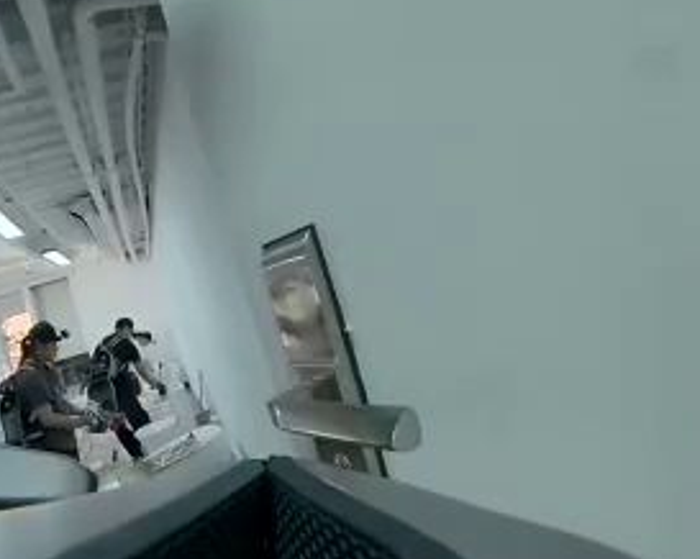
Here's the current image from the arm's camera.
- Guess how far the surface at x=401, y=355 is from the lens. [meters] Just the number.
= 0.264
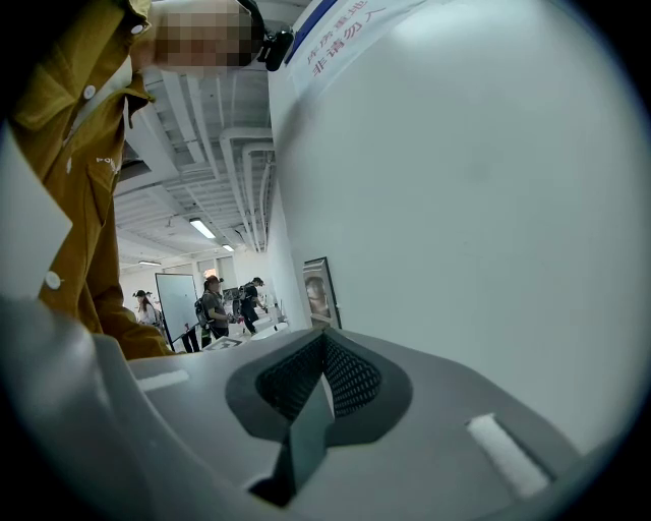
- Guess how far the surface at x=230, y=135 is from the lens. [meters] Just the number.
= 0.854
